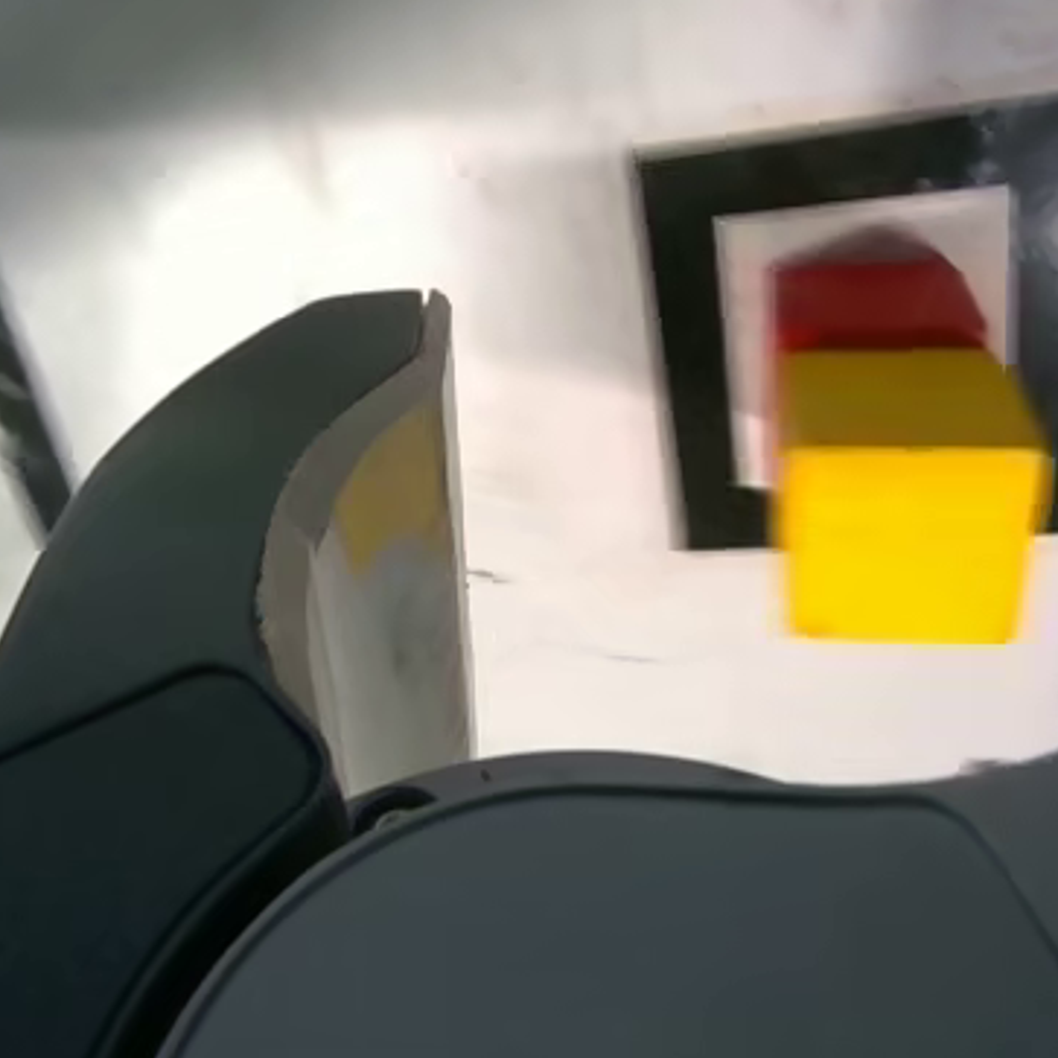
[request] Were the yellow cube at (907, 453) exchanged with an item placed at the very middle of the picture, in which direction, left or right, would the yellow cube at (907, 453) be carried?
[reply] left
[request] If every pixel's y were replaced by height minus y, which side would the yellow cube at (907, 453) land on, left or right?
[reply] right
